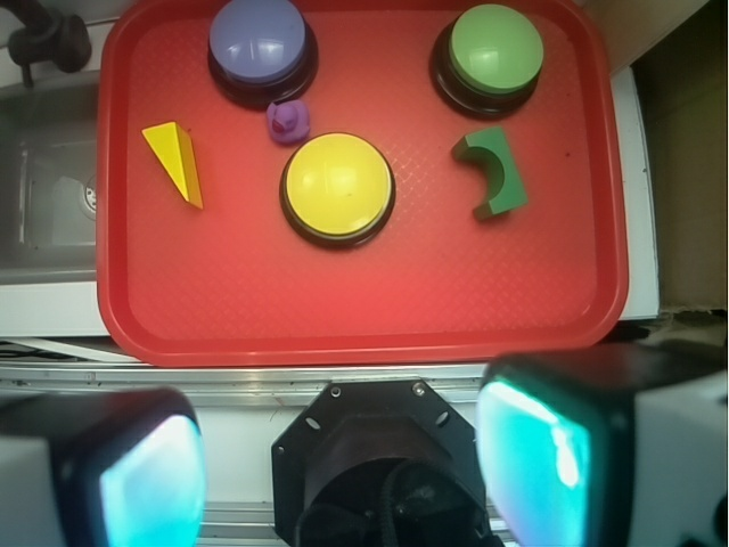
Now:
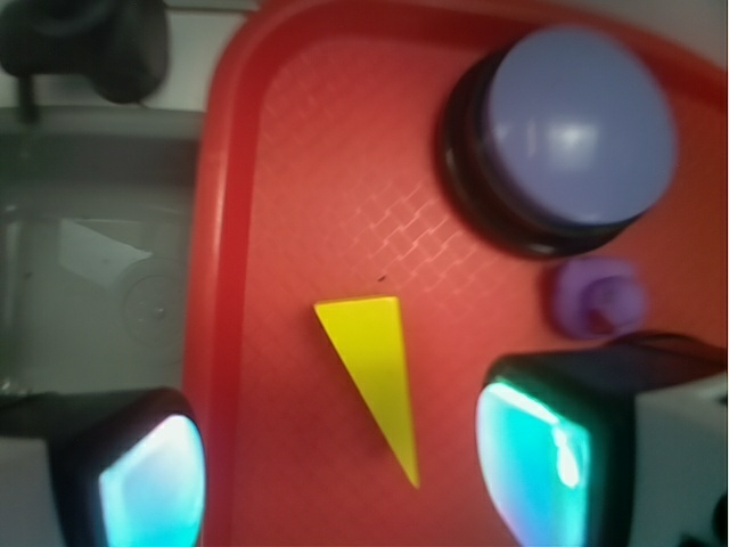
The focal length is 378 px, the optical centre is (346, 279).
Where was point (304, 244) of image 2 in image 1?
[151, 117]
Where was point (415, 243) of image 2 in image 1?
[202, 110]
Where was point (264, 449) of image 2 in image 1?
[137, 213]
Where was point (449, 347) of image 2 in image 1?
[221, 156]
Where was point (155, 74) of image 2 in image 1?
[83, 54]
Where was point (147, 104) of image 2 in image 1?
[82, 70]
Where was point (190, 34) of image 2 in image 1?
[101, 35]
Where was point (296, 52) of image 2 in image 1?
[145, 34]
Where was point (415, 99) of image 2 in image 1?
[200, 45]
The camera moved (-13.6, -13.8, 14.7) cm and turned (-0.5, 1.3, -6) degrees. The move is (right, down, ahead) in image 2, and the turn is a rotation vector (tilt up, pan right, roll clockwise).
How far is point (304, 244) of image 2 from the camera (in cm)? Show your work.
Same point in image 1: (151, 117)
Lens distortion: too large to triangulate
Estimated depth: about 14.6 cm
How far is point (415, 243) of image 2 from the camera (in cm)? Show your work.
Same point in image 1: (202, 110)
Lens distortion: small
Without the rotation = (202, 110) rotated by (0.5, -1.3, 6) degrees = (210, 90)
Parallax in x = 210 - 415 = -205 px
Pixels from centre = 210 - 346 = -136 px
Depth = (focal length * move right - pixels from centre * move ahead) / parallax = (378 * (-13.6) - (-136) * 14.7) / (-205) = (-5140.8 - (-1999.2)) / (-205) = -3141.6 / (-205) = 15.3 cm
